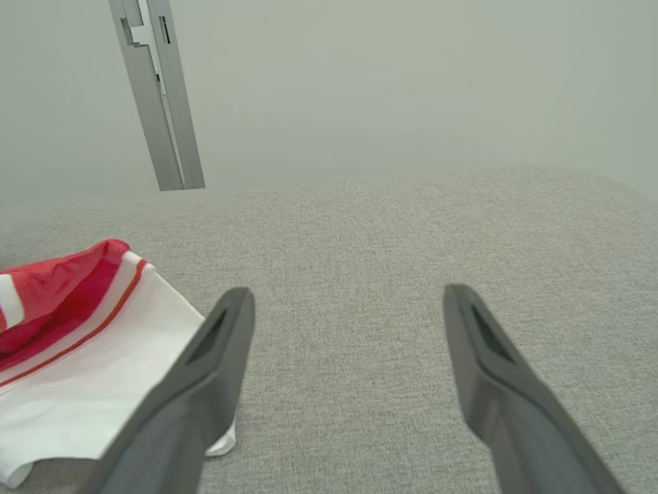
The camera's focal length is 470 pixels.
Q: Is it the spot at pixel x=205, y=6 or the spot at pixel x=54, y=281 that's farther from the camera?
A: The spot at pixel x=205, y=6 lies farther out.
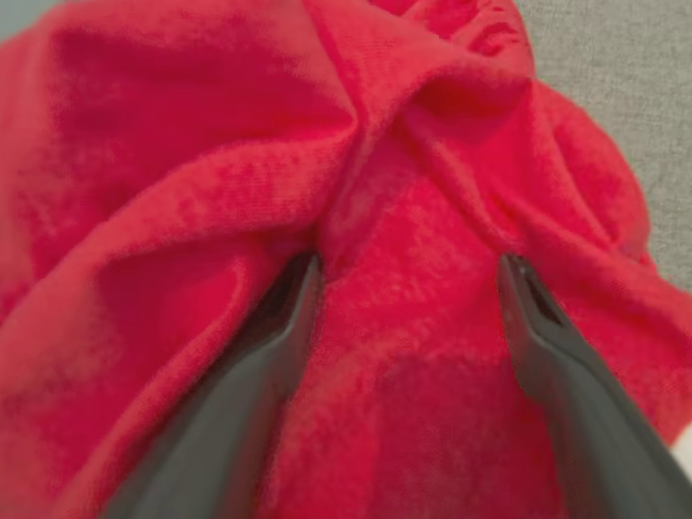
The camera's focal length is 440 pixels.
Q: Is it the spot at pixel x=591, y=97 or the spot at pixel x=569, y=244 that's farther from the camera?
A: The spot at pixel x=591, y=97 lies farther out.
